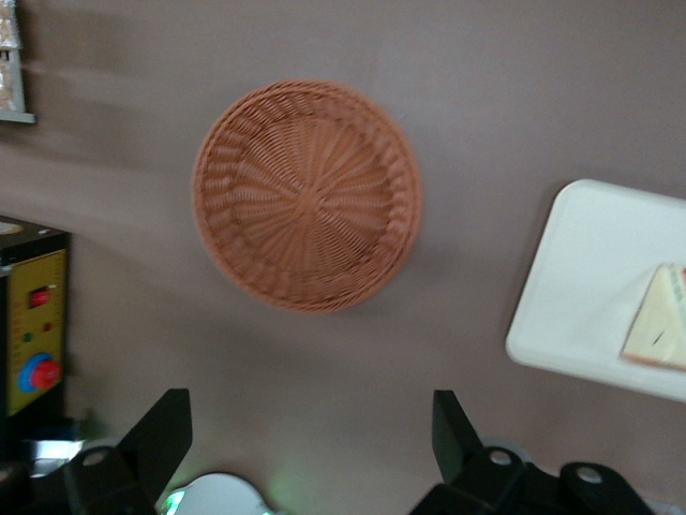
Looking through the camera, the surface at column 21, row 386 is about fifty-nine centimetres away.
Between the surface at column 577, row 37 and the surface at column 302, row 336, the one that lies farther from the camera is the surface at column 302, row 336.
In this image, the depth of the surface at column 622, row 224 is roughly fifty-five centimetres.
